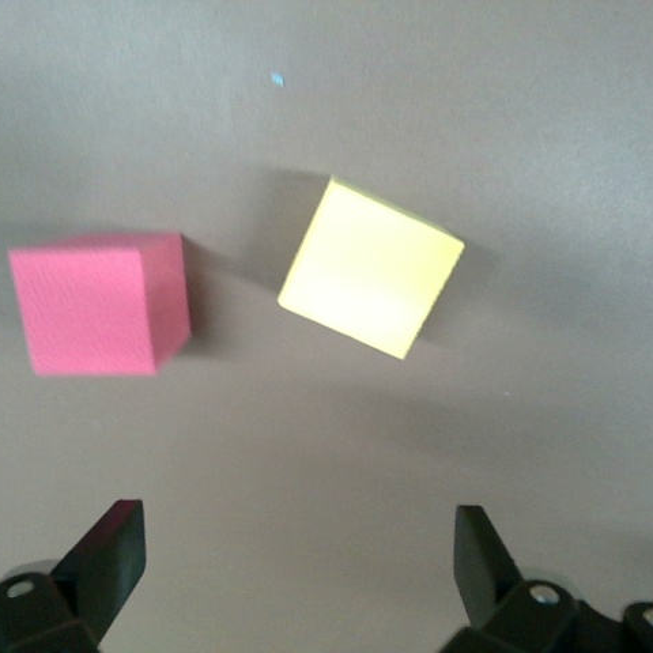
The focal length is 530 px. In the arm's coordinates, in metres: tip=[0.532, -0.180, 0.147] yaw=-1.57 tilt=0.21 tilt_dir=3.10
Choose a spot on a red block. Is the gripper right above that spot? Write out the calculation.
Red block: pixel (98, 301)
Where the gripper would land: (317, 360)
Offset right in the picture: about -0.098 m
Offset up in the picture: about 0.052 m
Picture right, in the arm's axes = (cos(yaw), sin(yaw)) = (cos(-1.57), sin(-1.57)) = (0.001, -1.000)
Picture up, in the arm's axes = (-sin(yaw), cos(yaw)) = (1.000, 0.001)
Move = offset right * picture right + offset up * picture up = -0.098 * (0.001, -1.000) + 0.052 * (1.000, 0.001) = (0.052, 0.098) m
Goal = tip + move = (0.532, -0.180) + (0.052, 0.098) = (0.584, -0.082) m
Length of the move = sqrt(0.052^2 + 0.098^2) = 0.111 m
Lined up (within 0.02 m)? 0.111 >= 0.02, so no
